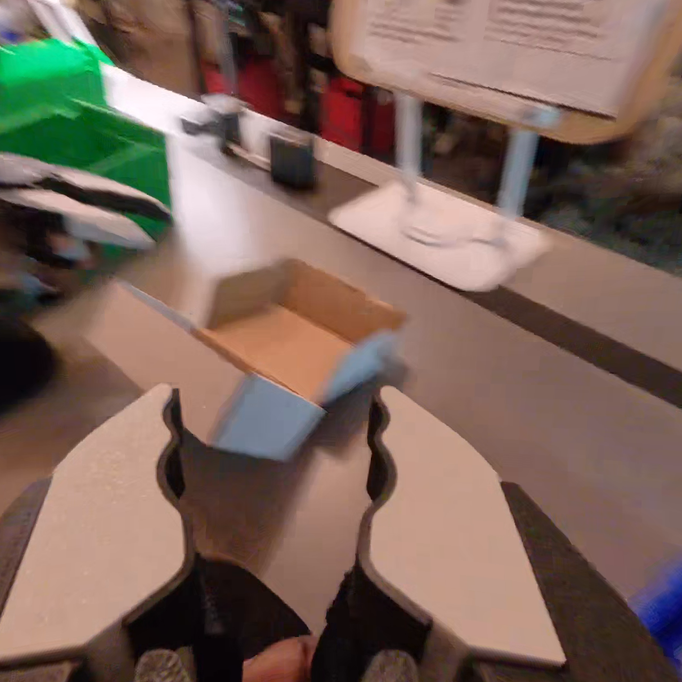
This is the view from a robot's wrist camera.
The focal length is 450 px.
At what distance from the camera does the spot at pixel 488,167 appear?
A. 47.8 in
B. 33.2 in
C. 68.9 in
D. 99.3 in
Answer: D. 99.3 in
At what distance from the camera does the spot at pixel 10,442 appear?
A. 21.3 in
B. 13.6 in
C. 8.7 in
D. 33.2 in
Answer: B. 13.6 in
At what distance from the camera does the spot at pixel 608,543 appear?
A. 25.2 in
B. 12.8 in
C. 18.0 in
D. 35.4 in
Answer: B. 12.8 in
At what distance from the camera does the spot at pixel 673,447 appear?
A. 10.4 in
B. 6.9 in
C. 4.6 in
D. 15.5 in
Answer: D. 15.5 in
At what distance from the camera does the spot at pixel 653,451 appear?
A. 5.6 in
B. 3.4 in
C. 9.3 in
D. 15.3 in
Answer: D. 15.3 in
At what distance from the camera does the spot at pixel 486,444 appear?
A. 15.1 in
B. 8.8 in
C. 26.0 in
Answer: A. 15.1 in
